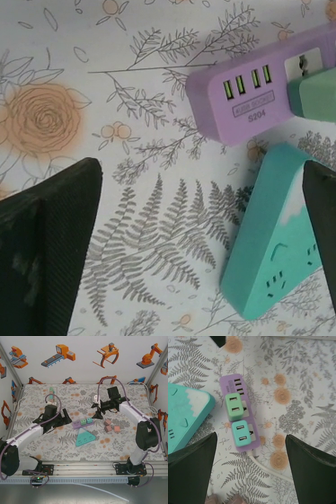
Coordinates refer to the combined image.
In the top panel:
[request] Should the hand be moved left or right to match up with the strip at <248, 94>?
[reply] right
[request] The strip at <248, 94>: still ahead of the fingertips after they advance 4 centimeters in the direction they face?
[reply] Yes
